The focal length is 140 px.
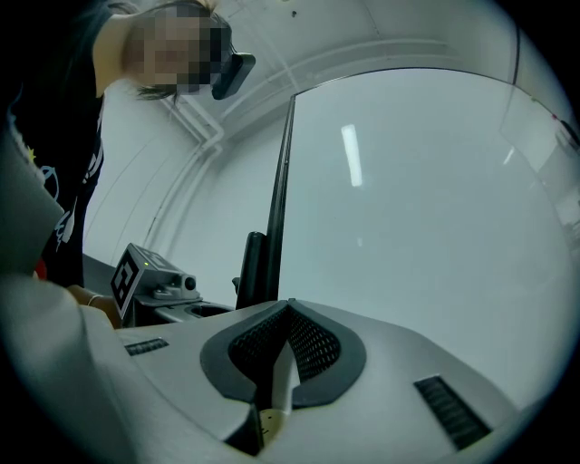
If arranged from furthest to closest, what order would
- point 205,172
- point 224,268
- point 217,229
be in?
point 205,172 → point 217,229 → point 224,268

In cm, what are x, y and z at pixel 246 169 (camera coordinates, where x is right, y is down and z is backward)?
(-44.3, -61.2, -128.5)

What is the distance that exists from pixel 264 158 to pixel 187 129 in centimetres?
116.5

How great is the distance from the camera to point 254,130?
1.787 meters

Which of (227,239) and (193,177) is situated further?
(193,177)

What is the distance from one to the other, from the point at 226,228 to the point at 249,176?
53.7cm

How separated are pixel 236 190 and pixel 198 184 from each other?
24.40 inches

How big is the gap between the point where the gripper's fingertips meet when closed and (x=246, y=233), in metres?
0.824

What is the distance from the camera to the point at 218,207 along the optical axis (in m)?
1.223

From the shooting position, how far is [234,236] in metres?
0.933

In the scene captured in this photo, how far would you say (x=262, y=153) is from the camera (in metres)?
1.301

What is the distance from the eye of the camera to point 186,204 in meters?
1.201

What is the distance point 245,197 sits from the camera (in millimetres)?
1075

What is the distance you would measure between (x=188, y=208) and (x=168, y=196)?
24.6cm

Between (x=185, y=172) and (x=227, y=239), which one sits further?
(x=185, y=172)

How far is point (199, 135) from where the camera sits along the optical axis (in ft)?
4.245

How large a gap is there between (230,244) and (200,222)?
2.187 feet

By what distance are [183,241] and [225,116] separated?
4.937 ft

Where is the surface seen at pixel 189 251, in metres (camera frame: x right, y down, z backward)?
(-0.986, 0.208, -1.155)

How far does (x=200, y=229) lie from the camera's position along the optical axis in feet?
4.010

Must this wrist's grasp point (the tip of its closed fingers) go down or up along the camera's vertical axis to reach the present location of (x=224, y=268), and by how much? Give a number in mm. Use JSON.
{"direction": "down", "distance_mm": 203}

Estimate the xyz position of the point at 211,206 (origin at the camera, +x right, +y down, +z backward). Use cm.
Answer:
(-83.4, -25.4, -131.6)

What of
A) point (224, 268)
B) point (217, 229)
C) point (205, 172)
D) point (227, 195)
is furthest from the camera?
point (205, 172)

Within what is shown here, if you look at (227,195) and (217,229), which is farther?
(227,195)

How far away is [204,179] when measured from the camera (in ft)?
4.745

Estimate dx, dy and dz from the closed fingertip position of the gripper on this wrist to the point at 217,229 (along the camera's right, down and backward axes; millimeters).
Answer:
(-602, -57, -961)
